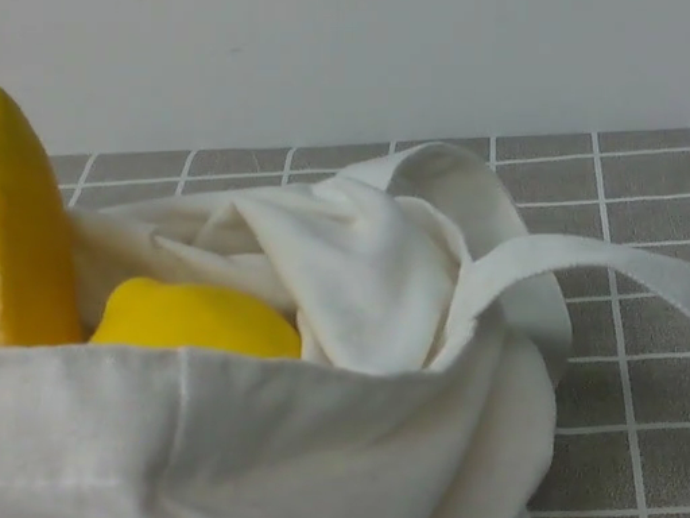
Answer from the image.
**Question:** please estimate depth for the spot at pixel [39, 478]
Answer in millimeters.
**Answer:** 275 mm

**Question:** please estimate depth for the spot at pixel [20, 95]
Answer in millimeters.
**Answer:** 620 mm

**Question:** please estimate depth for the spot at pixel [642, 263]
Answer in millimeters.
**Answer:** 297 mm

